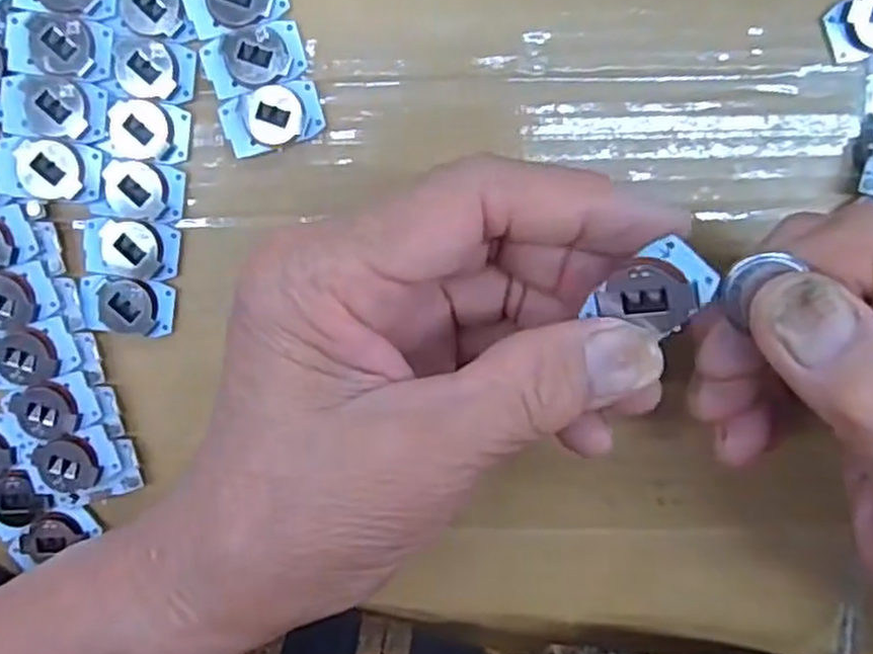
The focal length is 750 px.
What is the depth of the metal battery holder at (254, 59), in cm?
22.2
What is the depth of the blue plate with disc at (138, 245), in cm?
23.2
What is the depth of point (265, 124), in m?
0.22
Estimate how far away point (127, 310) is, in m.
0.23
